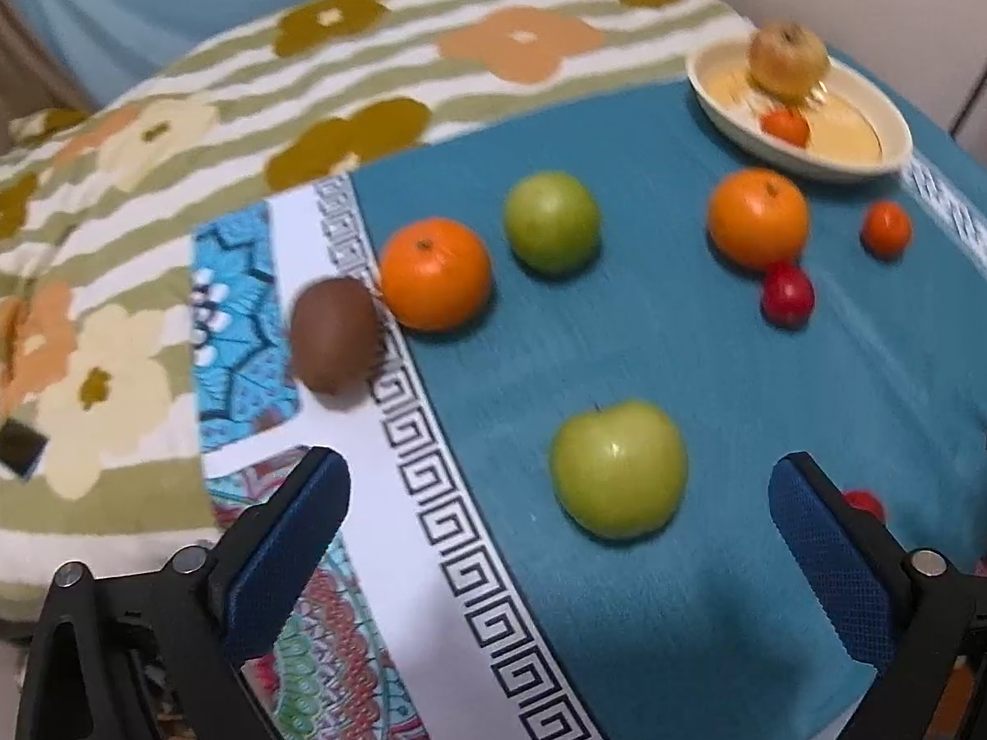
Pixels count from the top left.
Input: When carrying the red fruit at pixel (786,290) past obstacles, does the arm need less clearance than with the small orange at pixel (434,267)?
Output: yes
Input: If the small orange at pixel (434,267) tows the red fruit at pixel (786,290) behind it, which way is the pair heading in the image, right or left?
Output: left
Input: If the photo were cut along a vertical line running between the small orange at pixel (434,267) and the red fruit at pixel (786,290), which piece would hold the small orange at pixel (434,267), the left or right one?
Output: left
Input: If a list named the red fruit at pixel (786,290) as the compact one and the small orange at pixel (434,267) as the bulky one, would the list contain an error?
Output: no
